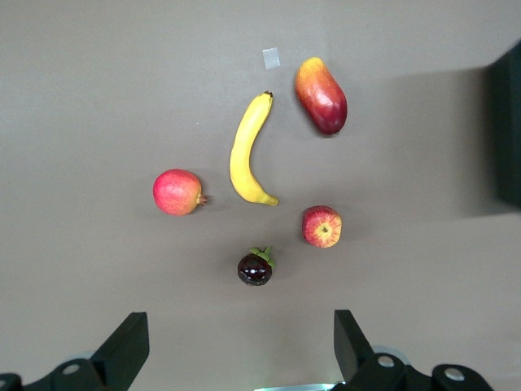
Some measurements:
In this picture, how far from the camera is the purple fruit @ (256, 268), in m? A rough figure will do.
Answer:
0.54
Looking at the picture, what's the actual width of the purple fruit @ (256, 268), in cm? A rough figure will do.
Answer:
6
